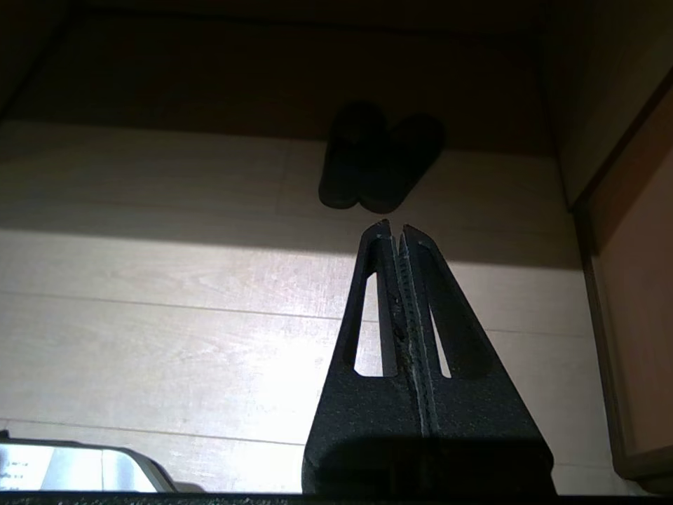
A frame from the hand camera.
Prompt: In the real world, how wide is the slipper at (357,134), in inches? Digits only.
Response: 4.5

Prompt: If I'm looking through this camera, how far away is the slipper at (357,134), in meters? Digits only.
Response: 0.893

